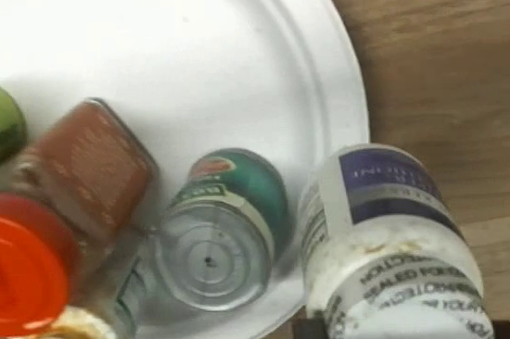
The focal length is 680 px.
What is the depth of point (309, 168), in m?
0.287
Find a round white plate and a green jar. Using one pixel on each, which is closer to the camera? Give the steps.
Round white plate: pixel (131, 35), depth ≈ 27.1 cm
Green jar: pixel (223, 231), depth ≈ 24.2 cm
Compare the depths: 24.2 < 27.1
Answer: green jar
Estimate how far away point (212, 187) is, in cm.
25.2
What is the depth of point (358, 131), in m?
0.267
